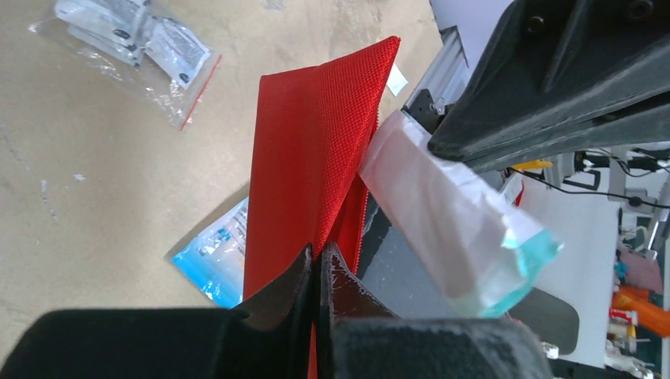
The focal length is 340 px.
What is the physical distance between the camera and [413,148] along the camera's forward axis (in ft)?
0.36

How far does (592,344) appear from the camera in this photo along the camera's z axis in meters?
2.05

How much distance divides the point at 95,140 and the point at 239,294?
7.67 inches

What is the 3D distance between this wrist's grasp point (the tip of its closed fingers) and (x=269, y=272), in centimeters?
3.9

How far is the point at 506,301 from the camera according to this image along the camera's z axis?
0.237ft

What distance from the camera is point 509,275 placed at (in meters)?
0.07

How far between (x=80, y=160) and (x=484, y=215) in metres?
0.29

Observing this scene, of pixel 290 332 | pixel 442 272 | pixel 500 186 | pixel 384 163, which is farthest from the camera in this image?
pixel 500 186

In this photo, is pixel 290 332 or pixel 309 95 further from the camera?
pixel 309 95

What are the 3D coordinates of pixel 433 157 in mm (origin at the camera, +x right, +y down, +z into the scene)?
(28, -11, 103)

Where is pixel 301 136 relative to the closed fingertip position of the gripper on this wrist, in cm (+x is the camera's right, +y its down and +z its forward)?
(-1.0, -5.0, 0.5)

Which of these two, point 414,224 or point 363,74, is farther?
point 363,74

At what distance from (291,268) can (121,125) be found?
9.63 inches

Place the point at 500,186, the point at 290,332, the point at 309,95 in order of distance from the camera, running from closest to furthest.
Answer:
the point at 290,332
the point at 309,95
the point at 500,186

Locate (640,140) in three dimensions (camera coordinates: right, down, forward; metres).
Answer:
(0.094, -0.016, 0.105)

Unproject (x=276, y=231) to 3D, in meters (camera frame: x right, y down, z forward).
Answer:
(-0.031, 0.019, 0.169)

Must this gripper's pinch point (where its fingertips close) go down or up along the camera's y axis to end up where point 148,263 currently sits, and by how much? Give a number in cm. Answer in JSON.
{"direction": "down", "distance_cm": 3.7}

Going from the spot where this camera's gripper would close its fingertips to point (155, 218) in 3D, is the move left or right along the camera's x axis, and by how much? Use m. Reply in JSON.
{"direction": "left", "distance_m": 0.156}

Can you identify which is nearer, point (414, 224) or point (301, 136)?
point (414, 224)

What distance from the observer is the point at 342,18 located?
46.5 centimetres

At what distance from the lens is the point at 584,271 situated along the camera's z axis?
2.35 metres

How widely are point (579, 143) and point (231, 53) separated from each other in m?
0.33

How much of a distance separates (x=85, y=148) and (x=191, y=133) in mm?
85

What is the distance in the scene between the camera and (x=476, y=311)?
7.7 centimetres

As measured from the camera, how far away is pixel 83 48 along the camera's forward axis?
255 millimetres

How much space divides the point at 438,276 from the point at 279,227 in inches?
3.81

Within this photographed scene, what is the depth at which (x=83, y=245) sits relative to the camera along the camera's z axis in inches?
10.30
